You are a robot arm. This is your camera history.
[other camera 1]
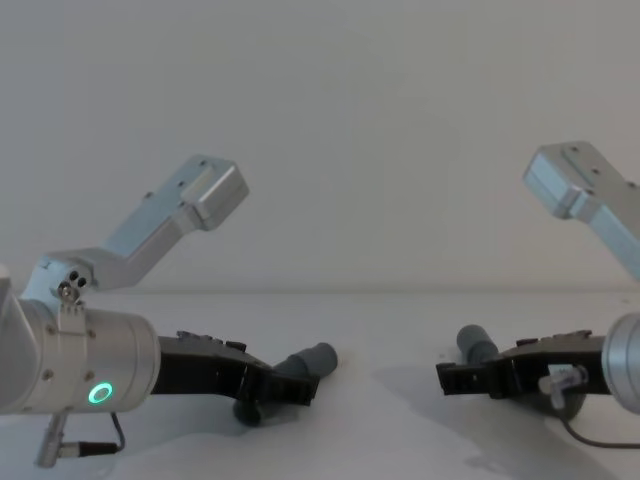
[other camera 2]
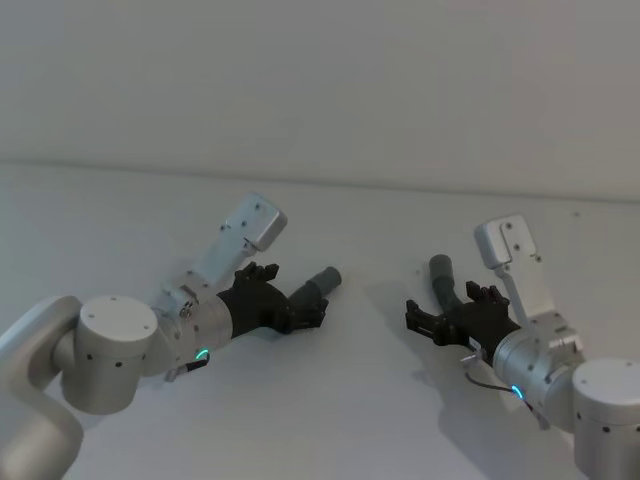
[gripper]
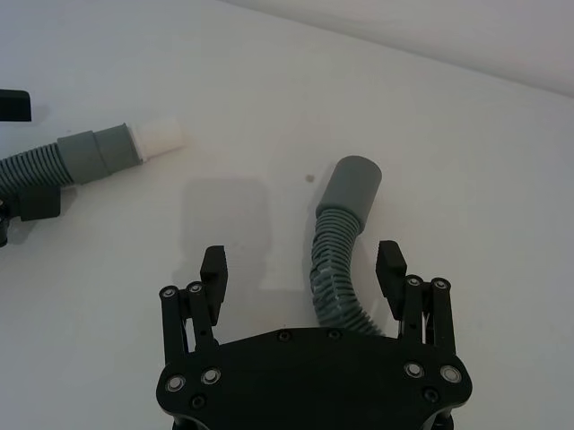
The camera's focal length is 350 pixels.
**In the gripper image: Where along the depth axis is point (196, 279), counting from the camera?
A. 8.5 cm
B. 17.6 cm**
B. 17.6 cm

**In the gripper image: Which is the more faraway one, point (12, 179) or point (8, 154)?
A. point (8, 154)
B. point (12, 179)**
A. point (8, 154)

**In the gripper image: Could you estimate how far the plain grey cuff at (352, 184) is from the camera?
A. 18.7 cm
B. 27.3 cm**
A. 18.7 cm

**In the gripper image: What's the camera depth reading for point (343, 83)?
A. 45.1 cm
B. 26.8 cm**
B. 26.8 cm

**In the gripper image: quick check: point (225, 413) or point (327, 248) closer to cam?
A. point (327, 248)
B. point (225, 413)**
B. point (225, 413)

